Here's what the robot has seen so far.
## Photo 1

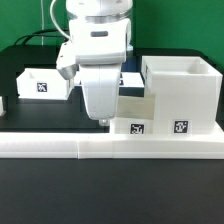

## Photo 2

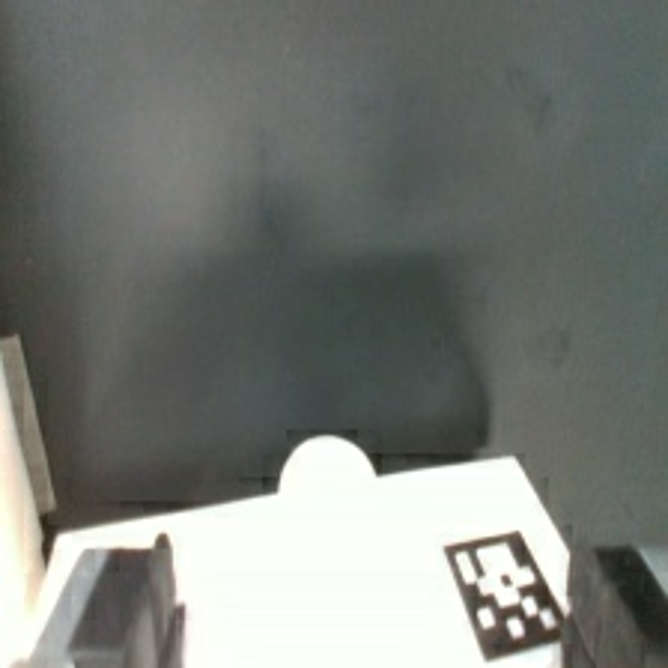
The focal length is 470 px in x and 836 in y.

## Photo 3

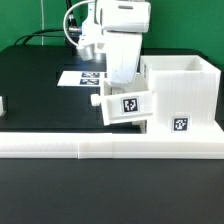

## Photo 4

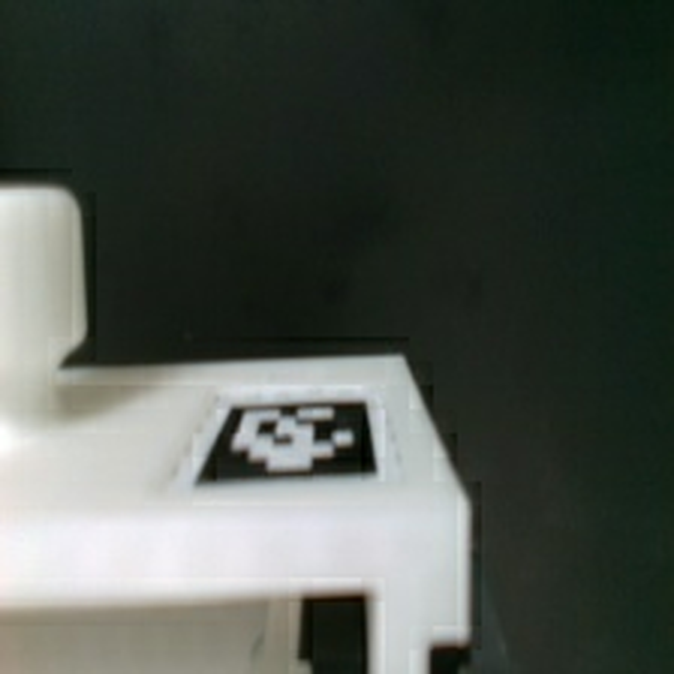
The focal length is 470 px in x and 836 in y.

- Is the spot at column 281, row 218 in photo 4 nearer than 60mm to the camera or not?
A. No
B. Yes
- A
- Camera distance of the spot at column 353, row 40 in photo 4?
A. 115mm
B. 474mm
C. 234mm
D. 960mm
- A
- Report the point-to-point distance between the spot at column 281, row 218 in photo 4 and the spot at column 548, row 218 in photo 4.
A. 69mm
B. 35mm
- A
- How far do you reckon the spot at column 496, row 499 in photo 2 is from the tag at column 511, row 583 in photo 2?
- 14mm.
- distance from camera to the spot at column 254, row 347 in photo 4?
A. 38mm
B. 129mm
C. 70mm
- B
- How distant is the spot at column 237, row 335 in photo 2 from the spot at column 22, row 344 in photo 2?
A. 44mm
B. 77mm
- A
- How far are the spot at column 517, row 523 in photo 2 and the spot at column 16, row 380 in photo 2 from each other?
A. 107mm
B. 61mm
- A
